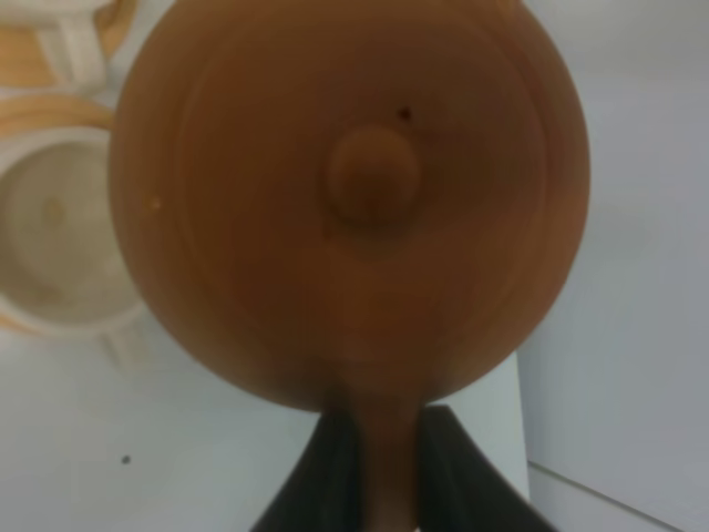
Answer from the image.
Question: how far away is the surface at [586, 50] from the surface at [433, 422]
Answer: 23.5 centimeters

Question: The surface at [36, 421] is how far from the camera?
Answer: 21.4 centimeters

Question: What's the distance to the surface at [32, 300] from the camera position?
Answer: 18.3 centimeters

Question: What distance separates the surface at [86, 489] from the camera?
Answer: 22.7 centimeters

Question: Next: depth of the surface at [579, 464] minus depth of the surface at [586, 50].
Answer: 7.6 centimeters

